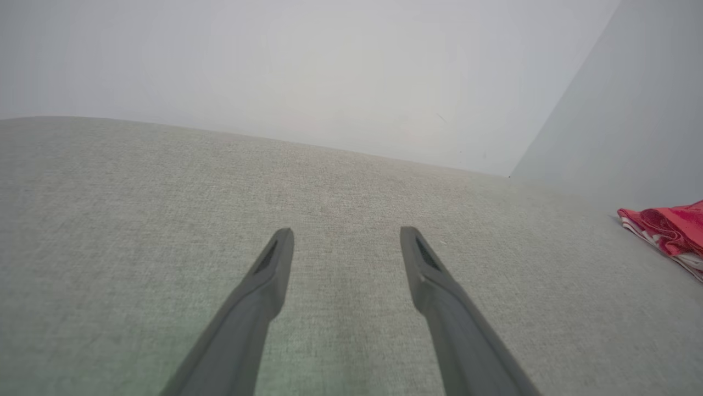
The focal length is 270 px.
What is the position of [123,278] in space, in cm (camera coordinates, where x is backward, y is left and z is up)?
(-13.3, 11.7, -4.5)

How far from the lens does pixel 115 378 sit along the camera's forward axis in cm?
10.1

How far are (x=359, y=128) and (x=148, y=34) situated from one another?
37.2 centimetres

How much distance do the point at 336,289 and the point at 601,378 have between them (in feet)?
0.528

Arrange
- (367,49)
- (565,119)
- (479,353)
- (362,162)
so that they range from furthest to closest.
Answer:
(565,119)
(367,49)
(362,162)
(479,353)

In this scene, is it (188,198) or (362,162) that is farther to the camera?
(362,162)

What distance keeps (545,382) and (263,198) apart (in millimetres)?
207

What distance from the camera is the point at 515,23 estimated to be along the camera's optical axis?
1.497 feet

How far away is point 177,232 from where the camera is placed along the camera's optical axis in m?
0.163

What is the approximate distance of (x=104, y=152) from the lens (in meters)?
0.217

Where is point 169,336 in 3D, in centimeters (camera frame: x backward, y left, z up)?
(-11.7, 8.2, -6.6)

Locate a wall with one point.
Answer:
(330,71)

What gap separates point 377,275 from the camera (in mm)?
167

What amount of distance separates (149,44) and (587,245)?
0.625 metres

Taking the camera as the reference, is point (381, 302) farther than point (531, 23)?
No

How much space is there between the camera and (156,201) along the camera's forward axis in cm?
18.0

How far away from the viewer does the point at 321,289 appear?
0.152 m

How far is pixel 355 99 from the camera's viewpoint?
50.1cm
